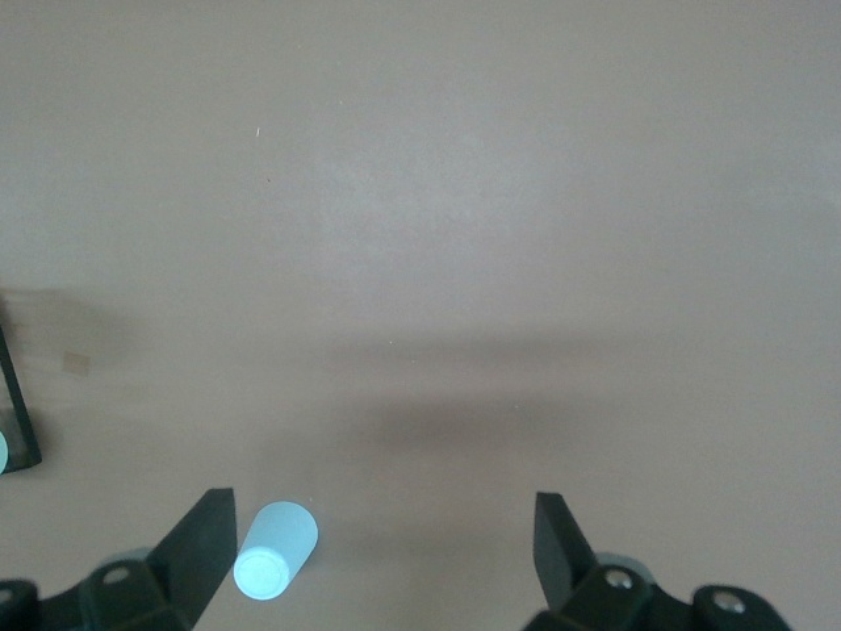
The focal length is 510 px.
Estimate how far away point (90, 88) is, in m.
0.53
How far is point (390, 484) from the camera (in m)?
0.57
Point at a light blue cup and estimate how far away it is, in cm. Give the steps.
Location: (281, 538)
Edge pixels: (245, 536), (302, 564)
Size in the image = √((302 - 245)² + (564 - 536)²) = 64 px
Actual size ≈ 6.5 cm
Depth = focal length · actual size / size in the image = 510 · 6.5 / 64 = 51.8 cm
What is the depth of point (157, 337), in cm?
55.9
